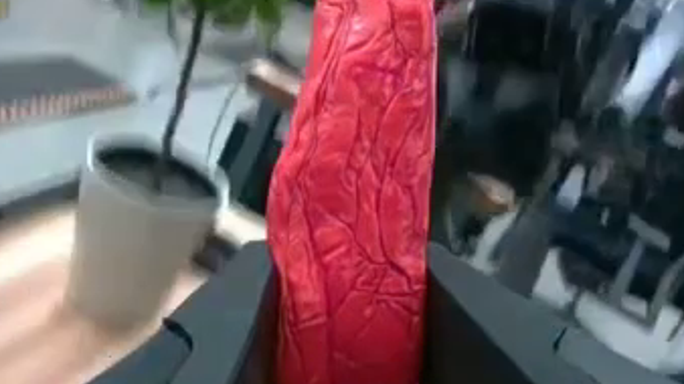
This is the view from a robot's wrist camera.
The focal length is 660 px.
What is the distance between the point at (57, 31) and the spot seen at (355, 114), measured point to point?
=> About 4607mm
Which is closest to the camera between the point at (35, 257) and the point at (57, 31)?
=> The point at (35, 257)
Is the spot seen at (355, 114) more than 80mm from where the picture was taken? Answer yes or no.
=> Yes
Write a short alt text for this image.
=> A wrinkled, shiny red object is held up close between dark gripper fingers in front of a blurred room.
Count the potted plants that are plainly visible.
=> One
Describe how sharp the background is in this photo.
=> The background is heavily blurred, as if the camera were moving.
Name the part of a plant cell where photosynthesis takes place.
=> The chloroplast
